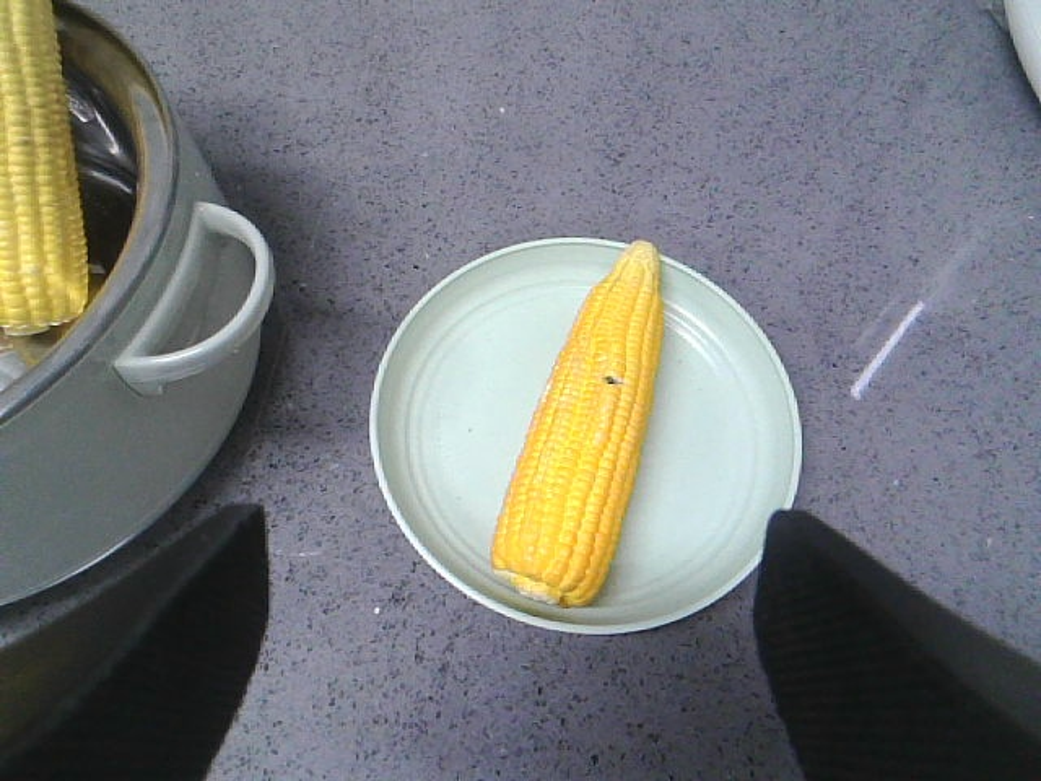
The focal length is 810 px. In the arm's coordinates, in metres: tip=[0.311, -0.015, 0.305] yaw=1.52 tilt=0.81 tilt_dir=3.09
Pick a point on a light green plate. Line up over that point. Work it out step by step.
Light green plate: pixel (467, 362)
Spot straight below the gripper: (505, 688)
Offset right in the picture: about -0.022 m
Offset up in the picture: about 0.148 m
Picture right, in the arm's axes = (cos(yaw), sin(yaw)) = (cos(1.52), sin(1.52)) = (0.051, 0.999)
Picture up, in the arm's axes = (-sin(yaw), cos(yaw)) = (-0.999, 0.051)
Move = offset right * picture right + offset up * picture up = -0.022 * (0.051, 0.999) + 0.148 * (-0.999, 0.051) = (-0.149, -0.014) m
Goal = tip + move = (0.311, -0.015) + (-0.149, -0.014) = (0.162, -0.029) m
Distance to move = sqrt((-0.149)^2 + (-0.014)^2) = 0.150 m
Lined up before moving (within 0.02 m)? 0.150 >= 0.02, so no
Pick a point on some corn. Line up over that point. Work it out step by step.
Corn: pixel (565, 503)
Spot straight below the gripper: (505, 688)
Offset right in the picture: about 0.022 m
Offset up in the picture: about 0.065 m
Picture right, in the arm's axes = (cos(yaw), sin(yaw)) = (cos(1.52), sin(1.52)) = (0.051, 0.999)
Picture up, in the arm's axes = (-sin(yaw), cos(yaw)) = (-0.999, 0.051)
Move = offset right * picture right + offset up * picture up = 0.022 * (0.051, 0.999) + 0.065 * (-0.999, 0.051) = (-0.064, 0.025) m
Goal = tip + move = (0.311, -0.015) + (-0.064, 0.025) = (0.247, 0.010) m
Distance to move = sqrt((-0.064)^2 + 0.025^2) = 0.069 m
Lined up before moving (within 0.02 m)? 0.069 >= 0.02, so no
